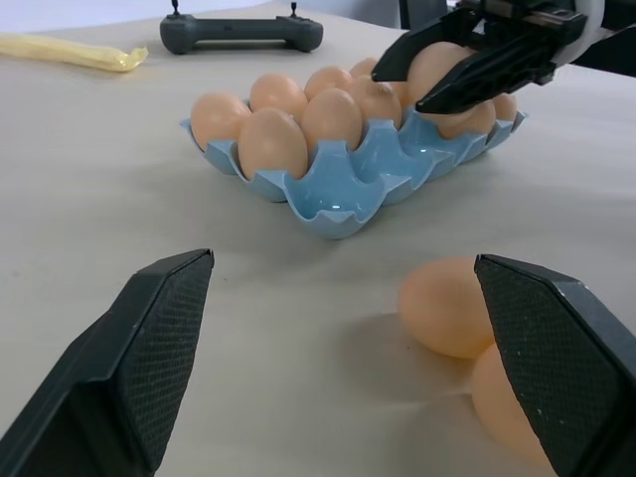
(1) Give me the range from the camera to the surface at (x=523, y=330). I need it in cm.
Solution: 8.0 centimetres
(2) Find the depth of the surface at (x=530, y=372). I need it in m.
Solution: 0.078 metres
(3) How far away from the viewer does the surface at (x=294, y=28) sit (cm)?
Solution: 53.6 centimetres
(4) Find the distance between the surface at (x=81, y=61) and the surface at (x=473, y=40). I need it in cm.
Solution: 43.3 centimetres
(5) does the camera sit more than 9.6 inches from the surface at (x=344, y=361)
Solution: Nope
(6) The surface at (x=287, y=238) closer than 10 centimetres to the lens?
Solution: Nope
